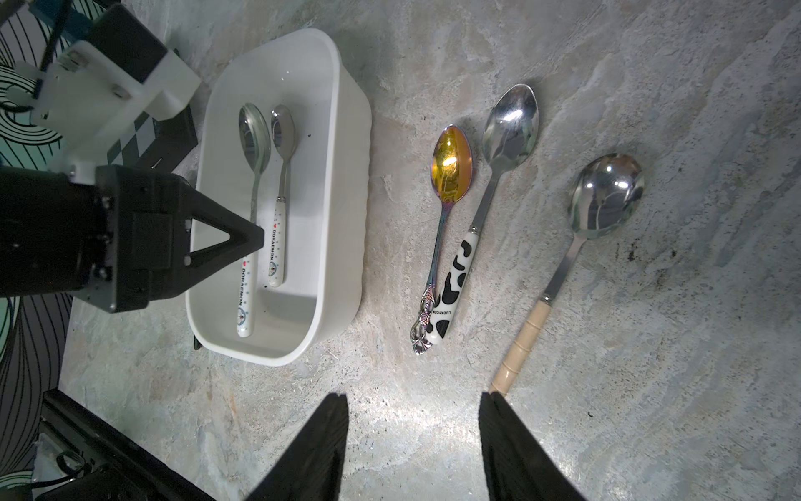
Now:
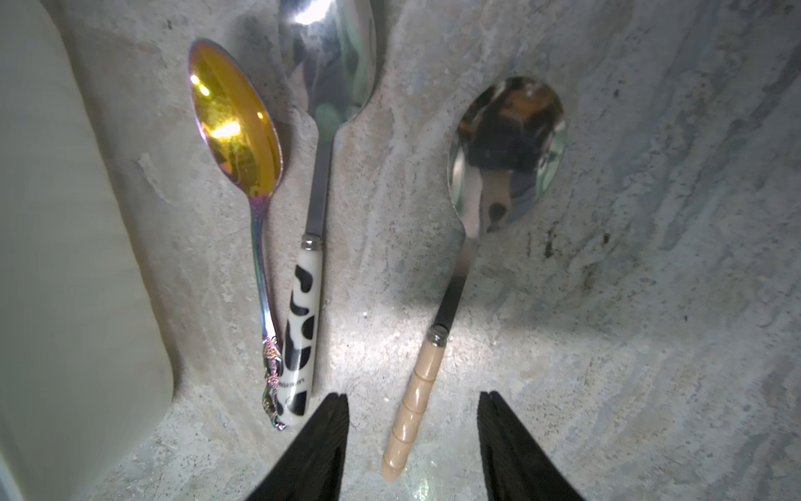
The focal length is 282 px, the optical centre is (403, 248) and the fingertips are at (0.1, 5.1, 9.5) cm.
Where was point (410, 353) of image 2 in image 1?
[523, 314]
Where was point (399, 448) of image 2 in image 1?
[501, 383]
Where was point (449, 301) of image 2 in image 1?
[557, 279]
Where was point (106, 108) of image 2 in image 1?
[377, 152]
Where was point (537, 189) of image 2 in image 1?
[623, 210]
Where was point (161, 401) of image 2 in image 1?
[342, 321]
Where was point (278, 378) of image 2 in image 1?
[429, 313]
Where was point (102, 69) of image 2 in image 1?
[382, 134]
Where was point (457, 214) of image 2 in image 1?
[570, 226]
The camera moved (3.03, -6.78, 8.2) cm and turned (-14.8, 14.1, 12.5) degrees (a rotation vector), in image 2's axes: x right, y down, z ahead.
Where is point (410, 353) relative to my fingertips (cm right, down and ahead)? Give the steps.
Same point in image 1: (523, 314)
Lens distortion: small
With the camera's turn undone = (523, 314) rotated by (14.8, -14.1, -12.5) degrees = (449, 220)
Parallax in y = 220 − 353 = -133 px
Pixels from centre = 220 − 248 = -28 px
Depth = (focal length × move down − pixels from centre × move ahead) / parallax = (282 × (-6.78) − (-28) × 8.2) / (-133) = (-1911.96 − (-229.6)) / (-133) = -1682.36 / (-133) = 12.6 cm
Right of the camera ≈ 0.3 cm
Down from the camera ≈ 4.4 cm
From the fingertips = (right, down, depth) − fingertips = (0.3, 4.4, 12.6) − (0.1, 5.1, 9.5) = (0.2, -0.7, 3.1) cm
Between the fingers? no
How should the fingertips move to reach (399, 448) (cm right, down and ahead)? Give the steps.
Same point in image 1: (501, 383)
Lens distortion: small
With the camera's turn undone = (501, 383) rotated by (14.8, -14.1, -12.5) degrees = (440, 283)
Parallax in y = 283 − 448 = -165 px
Pixels from centre = 283 − 248 = 35 px
Depth = (focal length × move down − pixels from centre × move ahead) / parallax = (282 × (-6.78) − 35 × 8.2) / (-165) = (-1911.96 − 287) / (-165) = -2198.96 / (-165) = 13.3 cm
Right of the camera ≈ -0.2 cm
Down from the camera ≈ 8.8 cm
From the fingertips = (right, down, depth) − fingertips = (-0.2, 8.8, 13.3) − (0.1, 5.1, 9.5) = (-0.3, 3.7, 3.8) cm
Between the fingers? no
